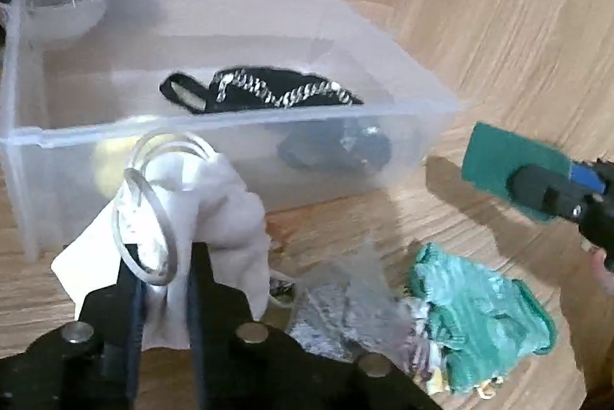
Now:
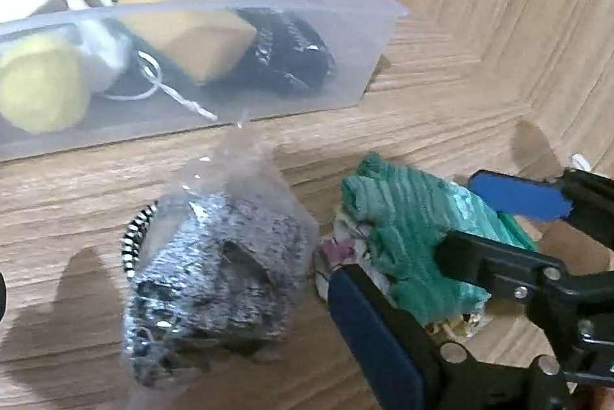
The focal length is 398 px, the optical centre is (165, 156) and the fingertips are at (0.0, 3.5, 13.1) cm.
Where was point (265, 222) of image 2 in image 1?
[369, 318]
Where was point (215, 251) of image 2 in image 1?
[339, 342]
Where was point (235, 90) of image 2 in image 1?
[315, 176]
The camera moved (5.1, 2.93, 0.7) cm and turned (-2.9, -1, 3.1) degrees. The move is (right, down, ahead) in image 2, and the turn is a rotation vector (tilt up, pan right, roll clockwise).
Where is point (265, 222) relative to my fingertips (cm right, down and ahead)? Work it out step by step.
Same point in image 1: (369, 318)
Lens distortion: too large to triangulate
Estimated depth ~ 12.0 cm
Right of the camera = (x - centre x) * depth / focal length = (265 - 165) * 12.0 / 398 = 3.0 cm
Down from the camera = (y - centre y) * depth / focal length = (222 - 156) * 12.0 / 398 = 2.0 cm
Offset = (right, down, depth) - fingertips = (3.0, 2.0, 12.0) - (0.0, 3.5, 13.1) = (3.0, -1.5, -1.1) cm
Is that point where the fingertips would close? maybe
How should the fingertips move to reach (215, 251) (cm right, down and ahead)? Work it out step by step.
Same point in image 1: (339, 342)
Lens distortion: too large to triangulate
Estimated depth ~ 11.1 cm
Right of the camera = (x - centre x) * depth / focal length = (215 - 165) * 11.1 / 398 = 1.4 cm
Down from the camera = (y - centre y) * depth / focal length = (251 - 156) * 11.1 / 398 = 2.6 cm
Offset = (right, down, depth) - fingertips = (1.4, 2.6, 11.1) - (0.0, 3.5, 13.1) = (1.4, -0.9, -2.0) cm
Is that point where the fingertips would close? maybe
